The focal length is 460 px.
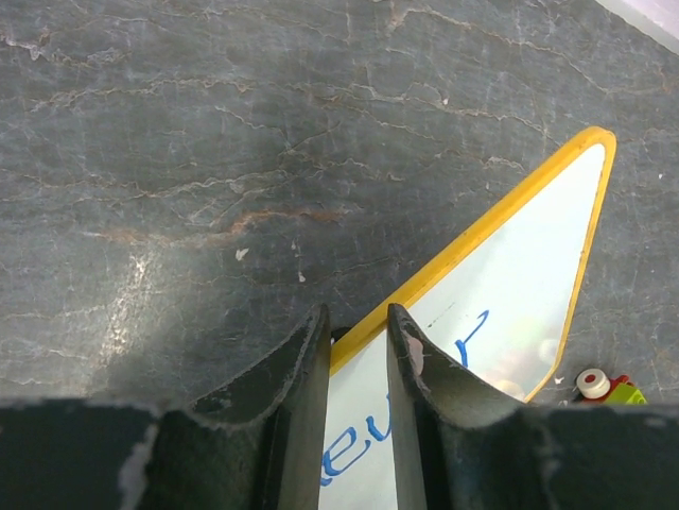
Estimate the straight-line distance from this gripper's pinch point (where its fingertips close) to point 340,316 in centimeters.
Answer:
21.0

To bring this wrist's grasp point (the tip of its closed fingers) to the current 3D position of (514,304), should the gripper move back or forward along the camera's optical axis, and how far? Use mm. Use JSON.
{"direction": "forward", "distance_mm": 76}

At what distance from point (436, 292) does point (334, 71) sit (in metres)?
0.242

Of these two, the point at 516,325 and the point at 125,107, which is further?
the point at 125,107

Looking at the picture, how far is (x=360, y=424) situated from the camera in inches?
7.12

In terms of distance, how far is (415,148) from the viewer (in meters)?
0.368

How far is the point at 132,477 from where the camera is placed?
31mm

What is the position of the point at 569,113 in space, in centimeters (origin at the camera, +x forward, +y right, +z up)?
(40.9, 21.1, 13.0)

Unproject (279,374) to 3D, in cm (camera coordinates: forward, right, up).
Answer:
(8.9, -1.1, -2.3)

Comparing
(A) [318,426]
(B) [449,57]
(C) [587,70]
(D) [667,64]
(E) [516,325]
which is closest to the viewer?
(A) [318,426]

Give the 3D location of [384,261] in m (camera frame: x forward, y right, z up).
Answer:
(0.365, 0.036, -0.006)

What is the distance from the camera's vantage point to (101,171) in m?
0.306

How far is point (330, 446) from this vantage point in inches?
6.92

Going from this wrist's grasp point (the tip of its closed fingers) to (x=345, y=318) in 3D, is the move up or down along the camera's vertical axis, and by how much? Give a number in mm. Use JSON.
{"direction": "down", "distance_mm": 30}

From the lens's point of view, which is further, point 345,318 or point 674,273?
point 674,273

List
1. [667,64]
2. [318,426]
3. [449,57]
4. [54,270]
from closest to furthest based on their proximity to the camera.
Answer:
[318,426] → [54,270] → [449,57] → [667,64]

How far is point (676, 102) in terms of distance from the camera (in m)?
0.447

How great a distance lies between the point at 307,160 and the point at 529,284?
18.9 centimetres

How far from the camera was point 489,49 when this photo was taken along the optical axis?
0.382 m

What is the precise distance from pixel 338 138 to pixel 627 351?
1.172 ft

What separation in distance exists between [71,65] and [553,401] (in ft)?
1.535

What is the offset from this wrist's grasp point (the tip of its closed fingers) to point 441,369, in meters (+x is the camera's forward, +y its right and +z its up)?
(-0.059, 0.015, -0.003)

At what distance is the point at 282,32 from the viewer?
0.333m

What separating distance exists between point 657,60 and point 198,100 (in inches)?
17.19

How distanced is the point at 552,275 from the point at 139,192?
26.2 centimetres

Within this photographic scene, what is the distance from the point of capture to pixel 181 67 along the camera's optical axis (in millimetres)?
316
